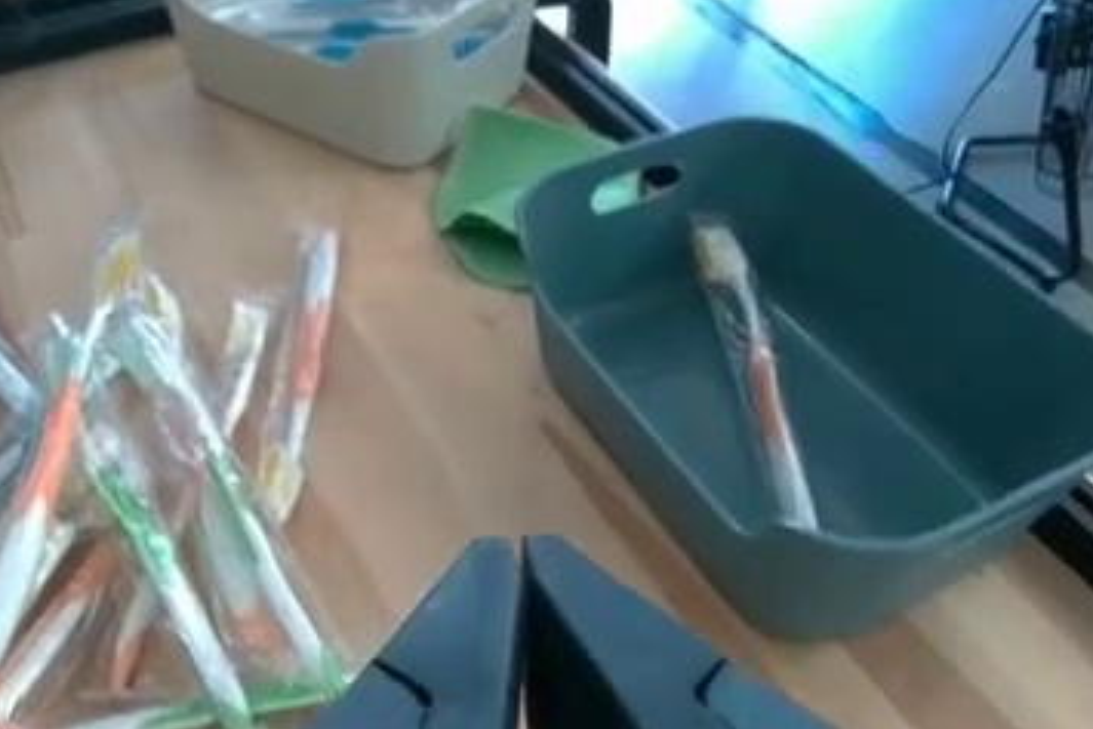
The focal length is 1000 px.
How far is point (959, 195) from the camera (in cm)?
187.4
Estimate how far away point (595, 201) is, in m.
0.42
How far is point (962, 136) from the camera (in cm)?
200.3
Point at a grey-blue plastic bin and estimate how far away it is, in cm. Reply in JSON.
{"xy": [959, 398], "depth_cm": 38.1}
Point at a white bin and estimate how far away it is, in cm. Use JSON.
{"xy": [386, 103], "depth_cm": 50.5}
